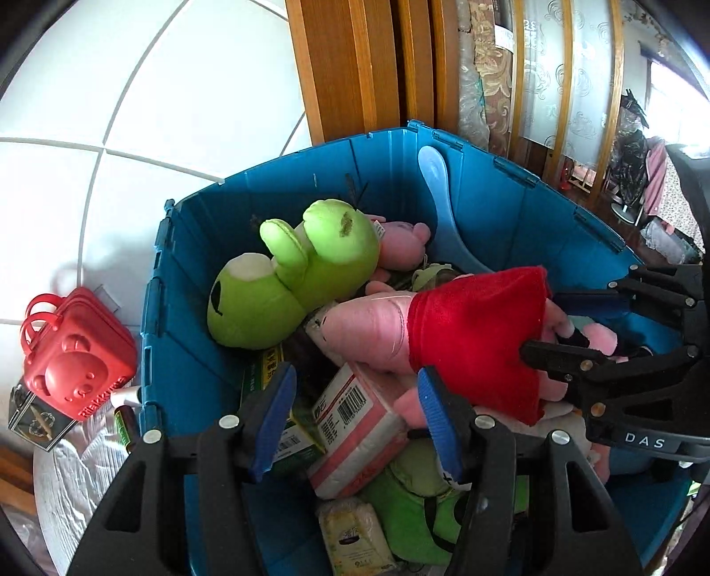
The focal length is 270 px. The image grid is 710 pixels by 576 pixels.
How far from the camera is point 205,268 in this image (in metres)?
0.31

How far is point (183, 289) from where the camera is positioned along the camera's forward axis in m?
0.23

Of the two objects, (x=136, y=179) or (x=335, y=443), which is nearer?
(x=335, y=443)

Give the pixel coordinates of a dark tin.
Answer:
(30, 416)

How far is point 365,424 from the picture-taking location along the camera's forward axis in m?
0.19

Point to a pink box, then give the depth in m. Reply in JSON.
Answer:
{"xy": [355, 422], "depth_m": 0.202}

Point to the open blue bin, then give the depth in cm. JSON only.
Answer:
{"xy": [191, 275], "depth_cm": 25.7}

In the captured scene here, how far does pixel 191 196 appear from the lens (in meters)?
0.31

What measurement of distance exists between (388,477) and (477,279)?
0.18 meters

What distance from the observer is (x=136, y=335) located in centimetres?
53.5

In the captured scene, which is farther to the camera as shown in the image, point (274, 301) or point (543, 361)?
point (274, 301)

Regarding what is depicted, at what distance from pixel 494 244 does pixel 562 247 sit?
0.335 ft

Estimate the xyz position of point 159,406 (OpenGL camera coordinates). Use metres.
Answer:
(-0.114, -0.062, -0.120)

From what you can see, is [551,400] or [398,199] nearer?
[551,400]

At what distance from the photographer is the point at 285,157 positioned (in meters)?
0.34

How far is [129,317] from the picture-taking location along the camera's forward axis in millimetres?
511

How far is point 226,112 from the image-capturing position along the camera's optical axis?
429mm

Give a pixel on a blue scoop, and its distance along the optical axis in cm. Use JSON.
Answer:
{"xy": [443, 208], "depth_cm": 36.5}

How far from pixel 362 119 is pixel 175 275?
549 millimetres

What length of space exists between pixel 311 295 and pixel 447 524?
0.24 m

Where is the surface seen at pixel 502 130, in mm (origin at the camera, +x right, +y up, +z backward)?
(556, 644, -769)
